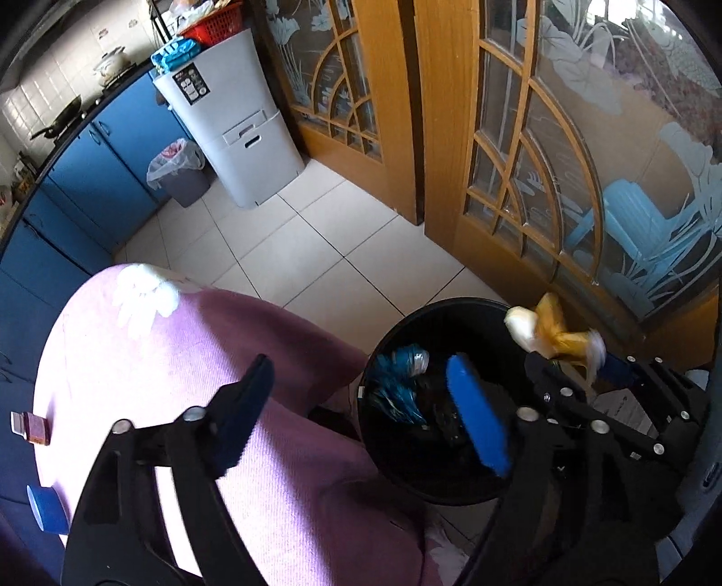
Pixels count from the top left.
What margin of depth does the grey lined bin at (181,171) have over the pink-clothed table at (181,361)? Roughly is fine. Spell it out. -> eighty-nine centimetres
Next: depth of the spot at pixel (412,288) minus depth of the yellow wrapper at (551,329). Roughly is fine. Spell it out. -> sixty-five centimetres
Nearer to camera: the white cabinet at (235,117), or the spot at pixel (167,201)? -> the white cabinet at (235,117)
Which of the two, the spot at pixel (207,142) or the spot at pixel (550,441), is further from the camera? -> the spot at pixel (207,142)
From where the camera stands, is the spot at pixel (350,456) or the spot at pixel (397,304) closer? -> the spot at pixel (350,456)
Estimate how far from the lens the spot at pixel (434,196) is. Roughly is fine. Spell it out. -> sixty-eight centimetres
